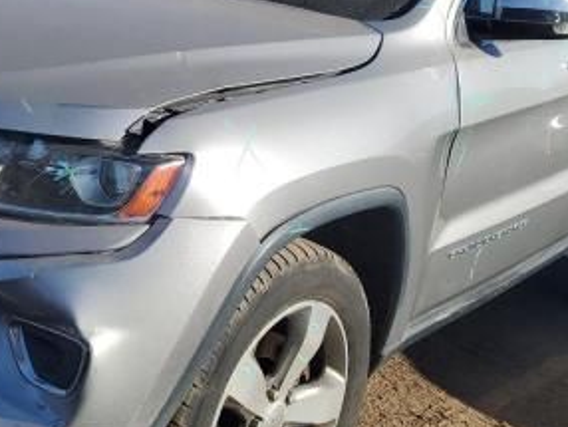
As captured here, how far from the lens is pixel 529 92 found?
135 inches

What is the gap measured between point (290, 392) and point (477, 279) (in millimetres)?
1065

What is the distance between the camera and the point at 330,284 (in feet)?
8.55

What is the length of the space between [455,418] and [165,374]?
209 cm

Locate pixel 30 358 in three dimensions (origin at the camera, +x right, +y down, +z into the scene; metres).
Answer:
(-0.48, 0.28, 1.98)

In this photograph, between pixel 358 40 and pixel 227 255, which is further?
pixel 358 40

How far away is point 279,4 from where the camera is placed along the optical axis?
3070mm

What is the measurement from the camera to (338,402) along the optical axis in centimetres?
281

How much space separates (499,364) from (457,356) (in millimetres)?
169

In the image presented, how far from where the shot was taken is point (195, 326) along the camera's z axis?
2.14m

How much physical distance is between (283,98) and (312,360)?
28.5 inches

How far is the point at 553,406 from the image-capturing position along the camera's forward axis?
4241 mm

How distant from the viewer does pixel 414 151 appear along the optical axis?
111 inches

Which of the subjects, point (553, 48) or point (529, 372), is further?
point (529, 372)

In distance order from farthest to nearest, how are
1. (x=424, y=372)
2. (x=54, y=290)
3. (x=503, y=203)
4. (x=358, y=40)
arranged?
(x=424, y=372) > (x=503, y=203) > (x=358, y=40) > (x=54, y=290)

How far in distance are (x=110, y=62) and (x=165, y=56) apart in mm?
145

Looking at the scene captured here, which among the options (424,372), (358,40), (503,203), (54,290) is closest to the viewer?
(54,290)

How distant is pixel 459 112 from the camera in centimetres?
303

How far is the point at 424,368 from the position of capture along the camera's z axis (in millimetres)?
4358

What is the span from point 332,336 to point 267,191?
607 millimetres

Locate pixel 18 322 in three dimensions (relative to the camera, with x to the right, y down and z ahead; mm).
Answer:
(-501, 208, 1982)

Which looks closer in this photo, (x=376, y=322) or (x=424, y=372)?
(x=376, y=322)

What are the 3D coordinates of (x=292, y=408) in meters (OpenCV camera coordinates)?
(0.02, 0.48, 2.66)
